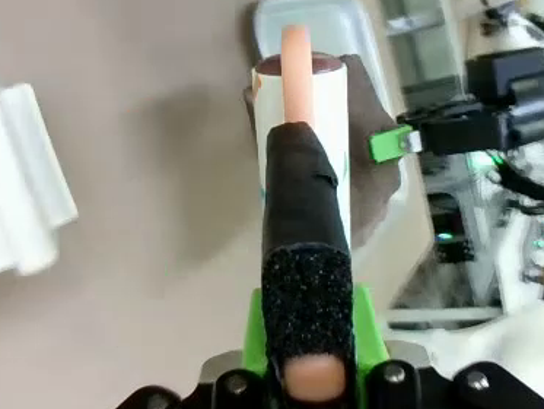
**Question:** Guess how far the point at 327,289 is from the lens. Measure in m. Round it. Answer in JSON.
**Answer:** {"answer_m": 0.10}

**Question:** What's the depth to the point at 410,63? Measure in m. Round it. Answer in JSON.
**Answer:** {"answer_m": 2.92}

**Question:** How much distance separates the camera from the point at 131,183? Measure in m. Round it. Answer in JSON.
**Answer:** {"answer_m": 0.45}

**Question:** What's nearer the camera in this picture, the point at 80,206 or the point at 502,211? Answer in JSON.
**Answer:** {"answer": "point at 80,206"}

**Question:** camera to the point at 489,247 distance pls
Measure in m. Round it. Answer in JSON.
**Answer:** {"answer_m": 2.11}

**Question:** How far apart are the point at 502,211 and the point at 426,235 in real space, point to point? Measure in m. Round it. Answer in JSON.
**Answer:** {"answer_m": 1.50}

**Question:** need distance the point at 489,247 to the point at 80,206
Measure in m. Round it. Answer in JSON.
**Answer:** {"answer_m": 2.03}

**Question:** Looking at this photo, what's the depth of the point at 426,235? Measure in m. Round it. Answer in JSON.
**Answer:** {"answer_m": 1.01}

